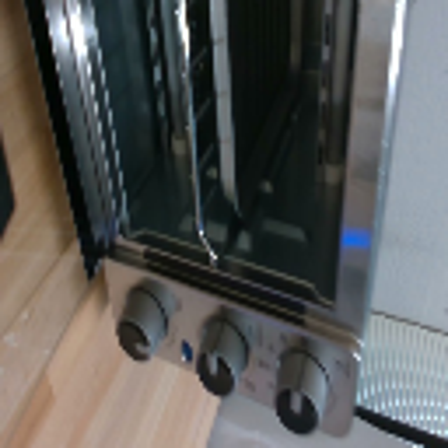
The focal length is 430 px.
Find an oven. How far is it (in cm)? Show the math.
Position in the image: (225, 162)
Edges: (75, 217), (379, 217)
Apparent size = 379 - 75 = 304 px
Physical size ~ 19.9 cm
Depth = focal length * physical size / apparent size = 430 * 19.9 / 304 = 28.1 cm
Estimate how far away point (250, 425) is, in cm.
76.3
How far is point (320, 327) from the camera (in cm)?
28.0
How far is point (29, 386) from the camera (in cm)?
30.2
